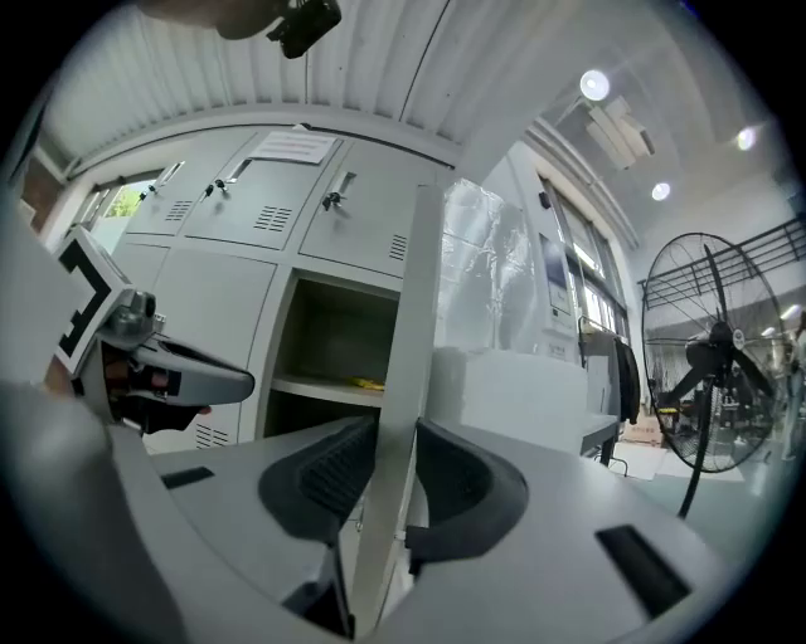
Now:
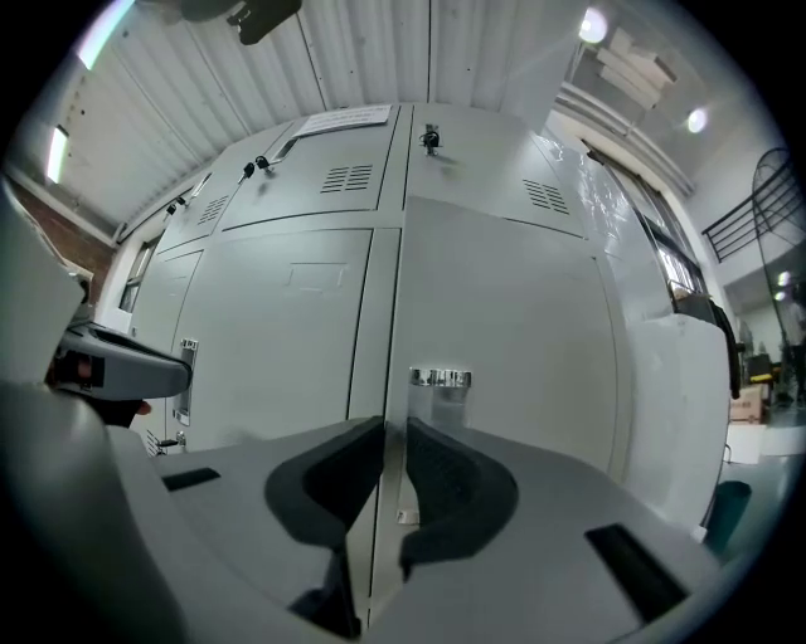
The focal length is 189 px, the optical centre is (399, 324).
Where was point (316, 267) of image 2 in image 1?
[241, 284]
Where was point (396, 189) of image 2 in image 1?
[299, 235]
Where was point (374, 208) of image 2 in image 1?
[282, 248]
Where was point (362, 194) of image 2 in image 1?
[277, 235]
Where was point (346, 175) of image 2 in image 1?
[273, 215]
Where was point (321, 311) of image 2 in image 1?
[240, 311]
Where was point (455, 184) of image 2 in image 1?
[338, 237]
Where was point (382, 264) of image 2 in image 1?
[276, 289]
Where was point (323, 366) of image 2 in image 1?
[237, 341]
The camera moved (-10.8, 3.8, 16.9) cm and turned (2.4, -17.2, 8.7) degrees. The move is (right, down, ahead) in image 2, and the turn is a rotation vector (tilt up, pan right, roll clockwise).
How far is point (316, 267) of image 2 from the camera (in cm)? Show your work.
Match in image 1: (241, 284)
Lens distortion: too large to triangulate
Estimated depth ≈ 18.6 cm
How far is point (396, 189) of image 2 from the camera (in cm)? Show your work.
Match in image 1: (299, 235)
Lens distortion: too large to triangulate
Estimated depth ≈ 21.1 cm
